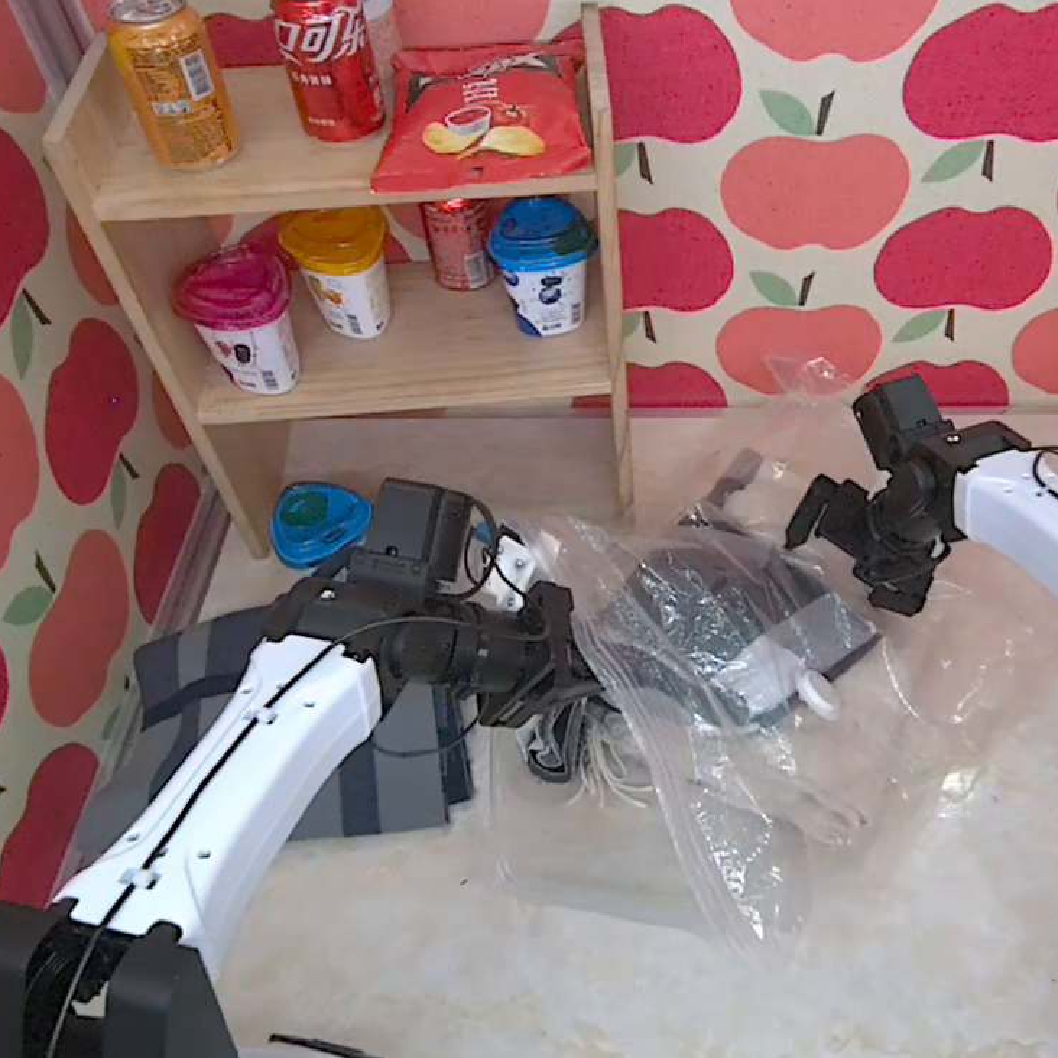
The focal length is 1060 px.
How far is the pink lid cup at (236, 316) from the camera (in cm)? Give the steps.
Real size ~ 8.5 cm
Endpoints: (184, 321), (288, 312)
Size in the image = sqrt((288 - 184)**2 + (321 - 312)**2) = 104 px
Distance = focal length * real size / size in the image = 1060 * 8.5 / 104 = 86.6 cm
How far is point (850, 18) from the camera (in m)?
0.936
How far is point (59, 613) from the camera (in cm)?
91.4
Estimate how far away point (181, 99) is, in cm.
75.1
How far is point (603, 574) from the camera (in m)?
0.831
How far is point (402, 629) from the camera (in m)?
0.597
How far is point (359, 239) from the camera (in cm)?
93.4
